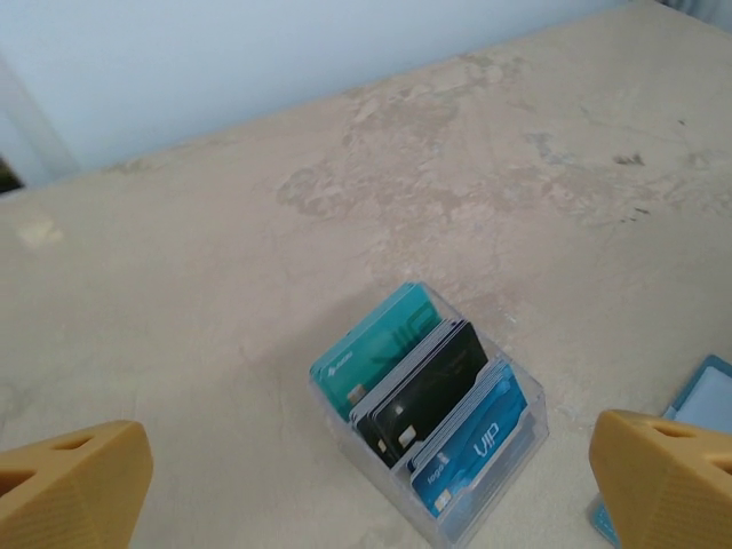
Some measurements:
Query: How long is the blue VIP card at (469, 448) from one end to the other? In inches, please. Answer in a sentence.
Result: Taking its longest dimension, the blue VIP card at (469, 448) measures about 3.5 inches.
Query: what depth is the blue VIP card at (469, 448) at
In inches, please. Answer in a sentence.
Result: The blue VIP card at (469, 448) appears at a camera distance of 10.0 inches.
